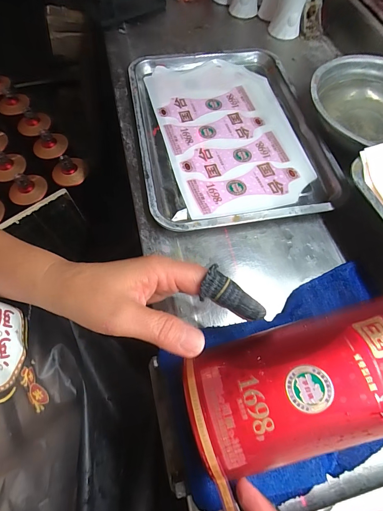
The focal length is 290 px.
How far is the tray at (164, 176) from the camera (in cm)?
42.4
